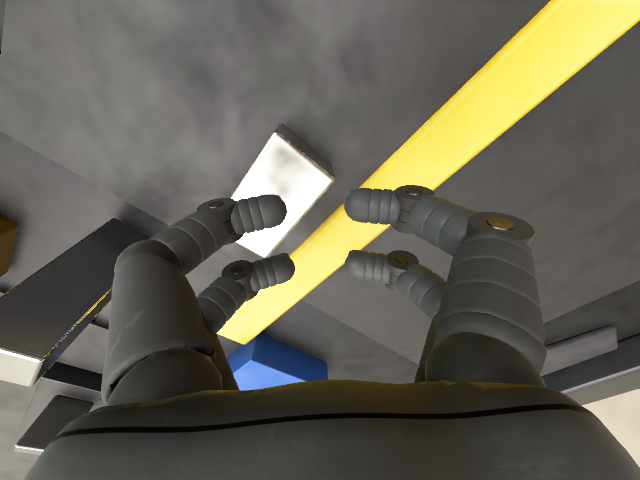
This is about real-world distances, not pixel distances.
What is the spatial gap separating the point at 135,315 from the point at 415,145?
186 mm

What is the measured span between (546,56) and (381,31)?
0.10 metres

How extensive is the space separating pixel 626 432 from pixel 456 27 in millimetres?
3233

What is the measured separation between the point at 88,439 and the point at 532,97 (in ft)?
0.81

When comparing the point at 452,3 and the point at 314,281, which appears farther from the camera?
the point at 314,281

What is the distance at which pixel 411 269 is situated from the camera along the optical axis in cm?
11.3

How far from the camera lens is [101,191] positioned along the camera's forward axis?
0.654 ft

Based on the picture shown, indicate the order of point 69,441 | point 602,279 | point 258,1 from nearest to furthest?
1. point 69,441
2. point 258,1
3. point 602,279

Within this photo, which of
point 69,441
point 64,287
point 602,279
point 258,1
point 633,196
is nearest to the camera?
point 69,441

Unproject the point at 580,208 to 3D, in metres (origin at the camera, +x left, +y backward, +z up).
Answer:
(-0.235, -0.211, 0.028)

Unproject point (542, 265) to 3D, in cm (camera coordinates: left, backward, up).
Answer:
(-23.8, -25.0, -2.7)

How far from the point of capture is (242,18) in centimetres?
13.4

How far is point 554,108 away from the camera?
0.540 ft

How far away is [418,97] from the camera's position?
15.9 centimetres

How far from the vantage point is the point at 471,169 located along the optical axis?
0.19 meters

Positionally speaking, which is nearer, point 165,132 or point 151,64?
point 151,64

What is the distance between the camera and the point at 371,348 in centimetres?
34.8

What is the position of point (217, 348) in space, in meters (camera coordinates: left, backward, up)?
(0.039, -0.089, -0.041)

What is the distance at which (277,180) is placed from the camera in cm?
15.7

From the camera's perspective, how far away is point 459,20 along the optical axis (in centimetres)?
13.7

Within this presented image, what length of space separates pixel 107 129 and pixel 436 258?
0.30 m

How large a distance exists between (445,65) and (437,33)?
0.71 inches

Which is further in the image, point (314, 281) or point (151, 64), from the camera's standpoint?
point (314, 281)
